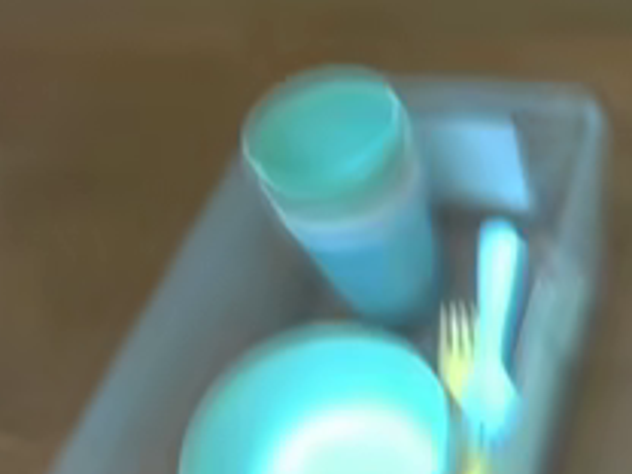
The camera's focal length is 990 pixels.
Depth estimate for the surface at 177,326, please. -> 19.0 inches
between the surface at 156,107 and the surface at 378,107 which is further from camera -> the surface at 156,107
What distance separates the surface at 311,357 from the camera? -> 18.8 inches
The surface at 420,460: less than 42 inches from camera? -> yes
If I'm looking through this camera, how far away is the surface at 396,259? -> 19.8 inches
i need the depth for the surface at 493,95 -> 19.5 inches
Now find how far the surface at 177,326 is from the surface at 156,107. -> 12.9 inches
